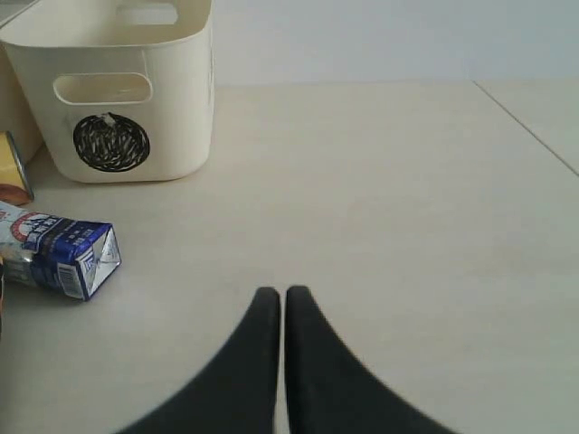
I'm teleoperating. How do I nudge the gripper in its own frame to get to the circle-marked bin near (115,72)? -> 0.142 m left / 0.039 m up / 0.293 m forward
